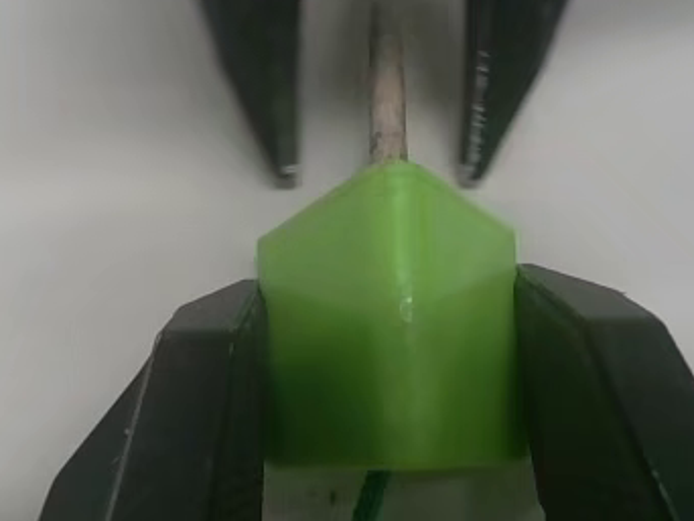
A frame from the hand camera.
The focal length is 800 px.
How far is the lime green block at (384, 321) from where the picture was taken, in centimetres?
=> 7.9
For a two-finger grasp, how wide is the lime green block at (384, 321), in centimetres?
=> 2.8
